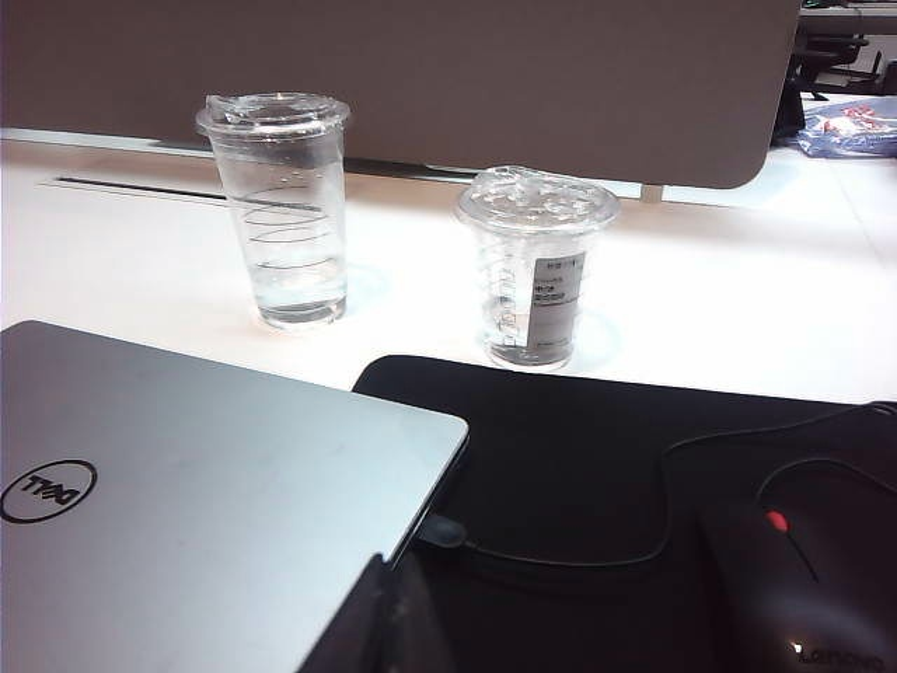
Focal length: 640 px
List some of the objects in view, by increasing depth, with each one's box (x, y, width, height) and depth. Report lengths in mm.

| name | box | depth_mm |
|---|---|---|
| black computer mouse | [701, 501, 196, 172] | 227 |
| silver dell laptop | [0, 322, 467, 351] | 275 |
| black mouse pad | [355, 356, 542, 317] | 325 |
| clear plastic cup | [457, 165, 162, 205] | 347 |
| clear plastic cup | [196, 93, 153, 235] | 387 |
| plastic bag | [796, 95, 101, 62] | 852 |

